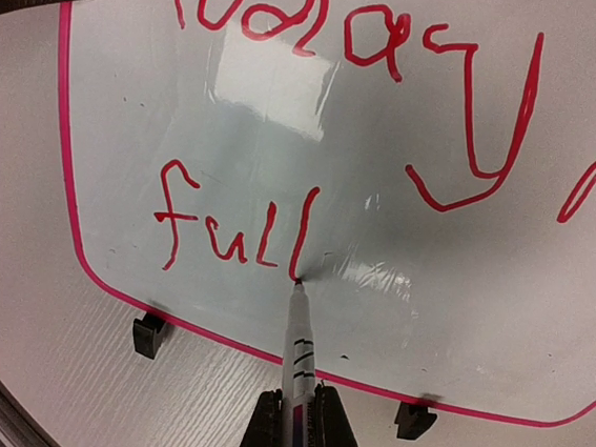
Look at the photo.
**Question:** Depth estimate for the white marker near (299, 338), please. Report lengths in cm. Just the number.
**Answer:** 11.4

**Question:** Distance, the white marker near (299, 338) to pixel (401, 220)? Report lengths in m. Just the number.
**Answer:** 0.056

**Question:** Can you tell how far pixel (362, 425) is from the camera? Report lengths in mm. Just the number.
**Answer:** 210

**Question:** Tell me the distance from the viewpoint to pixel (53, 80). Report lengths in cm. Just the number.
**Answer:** 24.9

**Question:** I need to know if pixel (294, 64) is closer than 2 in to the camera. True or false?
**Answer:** False

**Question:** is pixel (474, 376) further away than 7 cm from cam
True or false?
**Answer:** True

